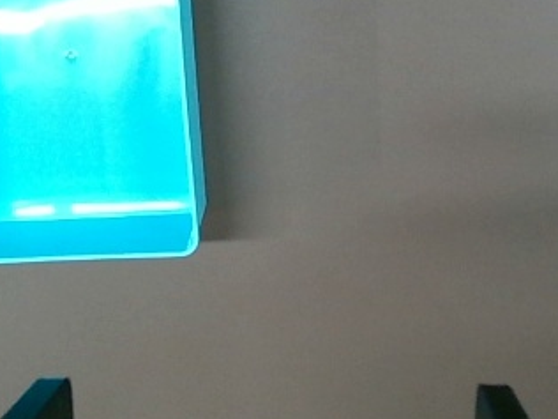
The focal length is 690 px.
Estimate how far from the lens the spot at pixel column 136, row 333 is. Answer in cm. 67.5
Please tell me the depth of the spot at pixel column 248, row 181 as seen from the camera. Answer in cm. 63.6
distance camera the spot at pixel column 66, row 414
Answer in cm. 15.8
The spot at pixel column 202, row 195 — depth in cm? 60.0
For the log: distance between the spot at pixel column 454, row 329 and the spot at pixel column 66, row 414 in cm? 55.0
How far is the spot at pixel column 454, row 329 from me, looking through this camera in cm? 65.9
